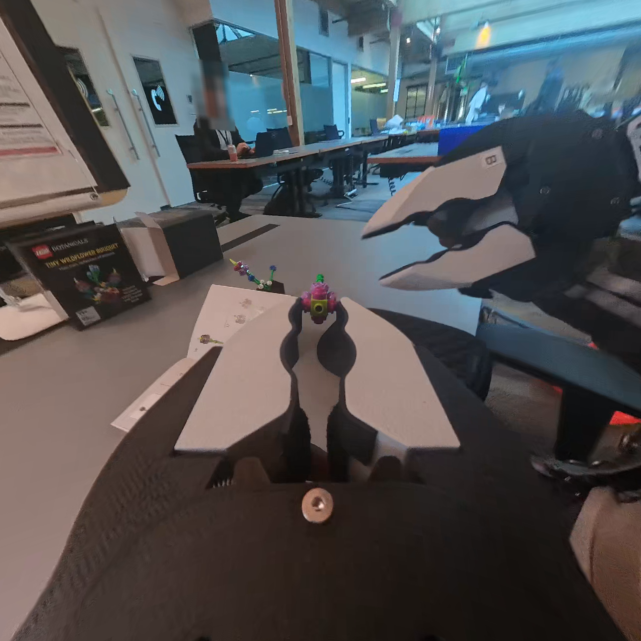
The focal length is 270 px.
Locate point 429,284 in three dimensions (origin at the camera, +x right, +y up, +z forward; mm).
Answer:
(67, 22, 165)

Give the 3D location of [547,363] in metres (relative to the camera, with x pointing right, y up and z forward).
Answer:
(0.296, -0.056, 0.351)

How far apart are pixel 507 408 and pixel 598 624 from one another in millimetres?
1258

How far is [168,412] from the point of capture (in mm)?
72

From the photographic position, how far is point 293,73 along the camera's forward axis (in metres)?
3.905

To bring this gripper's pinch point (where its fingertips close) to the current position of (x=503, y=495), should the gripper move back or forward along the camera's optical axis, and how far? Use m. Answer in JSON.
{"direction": "back", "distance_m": 0.090}

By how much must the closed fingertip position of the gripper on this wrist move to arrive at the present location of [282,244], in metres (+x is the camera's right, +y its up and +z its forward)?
(-0.095, 0.183, 0.536)

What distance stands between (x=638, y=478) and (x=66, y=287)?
0.658m

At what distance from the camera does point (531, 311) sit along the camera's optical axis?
55.26 inches

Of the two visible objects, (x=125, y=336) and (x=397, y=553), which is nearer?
(x=397, y=553)

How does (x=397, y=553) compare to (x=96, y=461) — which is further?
(x=96, y=461)

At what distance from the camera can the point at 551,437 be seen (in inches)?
36.94

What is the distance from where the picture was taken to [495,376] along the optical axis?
1175 millimetres

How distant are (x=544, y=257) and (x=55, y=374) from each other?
503 mm

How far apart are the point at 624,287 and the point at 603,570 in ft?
0.638

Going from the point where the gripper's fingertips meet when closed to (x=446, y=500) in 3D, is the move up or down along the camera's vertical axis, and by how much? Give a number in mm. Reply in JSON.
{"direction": "down", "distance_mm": 43}

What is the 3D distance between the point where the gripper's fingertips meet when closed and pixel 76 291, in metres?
0.435

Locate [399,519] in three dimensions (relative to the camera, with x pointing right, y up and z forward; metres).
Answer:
(0.014, -0.035, 0.047)

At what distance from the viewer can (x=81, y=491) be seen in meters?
0.215

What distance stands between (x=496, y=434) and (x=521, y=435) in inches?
46.77

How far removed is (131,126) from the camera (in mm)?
3976

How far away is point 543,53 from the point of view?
173.00 inches

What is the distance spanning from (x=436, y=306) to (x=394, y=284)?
0.261 meters

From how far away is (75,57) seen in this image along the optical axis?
131.94 inches

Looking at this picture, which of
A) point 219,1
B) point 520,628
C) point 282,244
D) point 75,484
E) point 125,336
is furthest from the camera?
point 219,1

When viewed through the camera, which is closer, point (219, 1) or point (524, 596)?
point (524, 596)

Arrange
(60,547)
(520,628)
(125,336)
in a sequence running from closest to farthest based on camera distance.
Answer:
(520,628) → (60,547) → (125,336)
